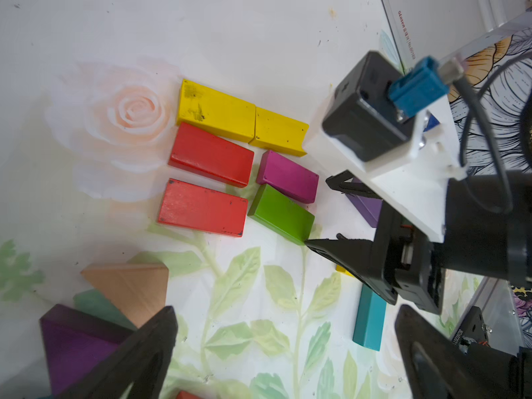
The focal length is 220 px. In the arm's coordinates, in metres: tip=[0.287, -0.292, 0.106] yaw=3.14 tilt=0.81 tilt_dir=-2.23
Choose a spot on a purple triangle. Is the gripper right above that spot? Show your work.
Purple triangle: pixel (81, 338)
Where the gripper would land: (221, 276)
Error right in the picture: about -0.078 m
Error up in the picture: about -0.014 m
Picture right, in the arm's axes = (cos(yaw), sin(yaw)) = (cos(3.14), sin(3.14)) = (-1.000, 0.002)
Picture up, in the arm's axes = (-sin(yaw), cos(yaw)) = (-0.002, -1.000)
Move = error right * picture right + error up * picture up = -0.078 * (-1.000, 0.002) + (-0.014) * (-0.002, -1.000) = (0.078, 0.014) m
Goal = tip + move = (0.287, -0.292) + (0.078, 0.014) = (0.365, -0.278) m
Distance to move = sqrt(0.078^2 + 0.014^2) = 0.079 m
Lined up (within 0.02 m)? 0.079 >= 0.02, so no
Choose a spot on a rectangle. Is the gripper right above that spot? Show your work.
Rectangle: pixel (197, 208)
Where the gripper would land: (221, 276)
Error right in the picture: about -0.023 m
Error up in the picture: about 0.050 m
Picture right, in the arm's axes = (cos(yaw), sin(yaw)) = (cos(3.14), sin(3.14)) = (-1.000, 0.002)
Picture up, in the arm's axes = (-sin(yaw), cos(yaw)) = (-0.002, -1.000)
Move = error right * picture right + error up * picture up = -0.023 * (-1.000, 0.002) + 0.050 * (-0.002, -1.000) = (0.023, -0.050) m
Goal = tip + move = (0.287, -0.292) + (0.023, -0.050) = (0.310, -0.342) m
Distance to move = sqrt(0.023^2 + (-0.050)^2) = 0.055 m
Lined up (within 0.02 m)? 0.055 >= 0.02, so no
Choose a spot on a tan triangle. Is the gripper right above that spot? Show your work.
Tan triangle: pixel (130, 284)
Where the gripper would land: (221, 276)
Error right in the picture: about -0.059 m
Error up in the picture: about 0.008 m (measured in the arm's xy plane; from this camera angle, the point appears below the landing spot)
Picture right, in the arm's axes = (cos(yaw), sin(yaw)) = (cos(3.14), sin(3.14)) = (-1.000, 0.002)
Picture up, in the arm's axes = (-sin(yaw), cos(yaw)) = (-0.002, -1.000)
Move = error right * picture right + error up * picture up = -0.059 * (-1.000, 0.002) + 0.008 * (-0.002, -1.000) = (0.059, -0.008) m
Goal = tip + move = (0.287, -0.292) + (0.059, -0.008) = (0.346, -0.300) m
Distance to move = sqrt(0.059^2 + (-0.008)^2) = 0.060 m
Lined up (within 0.02 m)? 0.060 >= 0.02, so no
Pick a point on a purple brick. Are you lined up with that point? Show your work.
Purple brick: pixel (292, 179)
Where the gripper would land: (221, 276)
Error right in the picture: about 0.060 m
Error up in the picture: about 0.079 m
Picture right, in the arm's axes = (cos(yaw), sin(yaw)) = (cos(3.14), sin(3.14)) = (-1.000, 0.002)
Picture up, in the arm's axes = (-sin(yaw), cos(yaw)) = (-0.002, -1.000)
Move = error right * picture right + error up * picture up = 0.060 * (-1.000, 0.002) + 0.079 * (-0.002, -1.000) = (-0.060, -0.079) m
Goal = tip + move = (0.287, -0.292) + (-0.060, -0.079) = (0.227, -0.371) m
Distance to move = sqrt((-0.060)^2 + (-0.079)^2) = 0.099 m
Lined up (within 0.02 m)? 0.099 >= 0.02, so no
